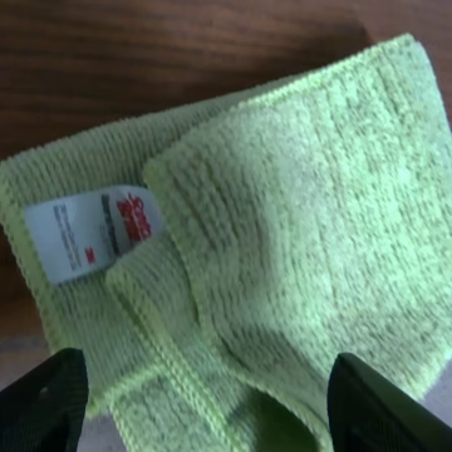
**Question:** How far does the camera sit from the white tag at pixel (89, 226)? [m] Format: JSON
**Answer:** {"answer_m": 0.10}

**Question:** narrower than 0.009 metres, the white tag at pixel (89, 226)? Format: JSON
**Answer:** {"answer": false}

**Question:** How big is the white tag at pixel (89, 226) along its longest side? [m] Format: JSON
**Answer:** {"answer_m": 0.03}

**Question:** How far off is the cloth at pixel (318, 258) from whoever took this picture? [m] Format: JSON
**Answer:** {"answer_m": 0.13}

**Question:** How far is the white tag at pixel (89, 226) away from the cloth at pixel (318, 258)? [m] Format: JSON
**Answer:** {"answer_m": 0.07}

